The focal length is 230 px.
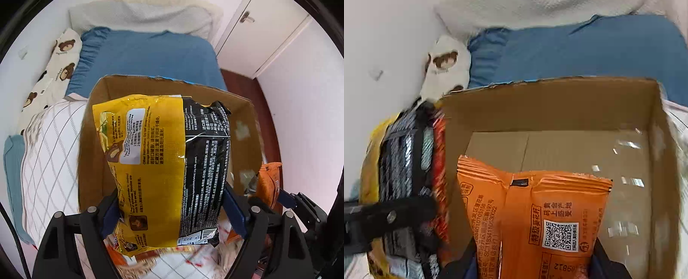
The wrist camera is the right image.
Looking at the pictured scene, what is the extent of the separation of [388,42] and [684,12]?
1842 millimetres

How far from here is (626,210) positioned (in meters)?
0.269

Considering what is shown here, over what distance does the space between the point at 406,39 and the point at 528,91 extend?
1.339 m

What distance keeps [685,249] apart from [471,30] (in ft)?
5.708

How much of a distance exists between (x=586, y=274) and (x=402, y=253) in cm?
14.9

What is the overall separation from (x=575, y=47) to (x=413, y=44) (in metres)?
1.008

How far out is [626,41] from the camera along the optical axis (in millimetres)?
997

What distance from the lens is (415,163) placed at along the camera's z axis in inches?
6.37

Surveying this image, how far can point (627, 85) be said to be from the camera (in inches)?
11.02

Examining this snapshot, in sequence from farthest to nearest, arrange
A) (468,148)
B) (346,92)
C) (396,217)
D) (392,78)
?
(392,78), (346,92), (468,148), (396,217)

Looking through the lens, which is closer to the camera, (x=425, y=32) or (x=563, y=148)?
(x=563, y=148)

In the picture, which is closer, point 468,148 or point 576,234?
point 576,234

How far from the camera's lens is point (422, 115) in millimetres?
171

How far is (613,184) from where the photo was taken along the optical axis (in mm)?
296

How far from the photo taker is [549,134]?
1.275ft

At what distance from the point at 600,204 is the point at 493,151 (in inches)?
12.52

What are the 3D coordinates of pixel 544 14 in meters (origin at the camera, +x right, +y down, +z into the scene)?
(0.163, -0.819, 1.344)

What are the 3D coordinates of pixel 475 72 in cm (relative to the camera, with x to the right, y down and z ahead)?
(-24.8, -41.3, 135.7)

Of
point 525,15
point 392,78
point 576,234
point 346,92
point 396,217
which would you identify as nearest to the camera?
point 576,234

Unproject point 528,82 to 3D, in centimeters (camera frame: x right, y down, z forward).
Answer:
(1.6, -8.3, 32.7)

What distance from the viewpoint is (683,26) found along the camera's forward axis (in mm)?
1144

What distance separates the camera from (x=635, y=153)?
30.9 centimetres

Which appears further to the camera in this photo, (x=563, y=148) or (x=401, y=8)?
(x=401, y=8)
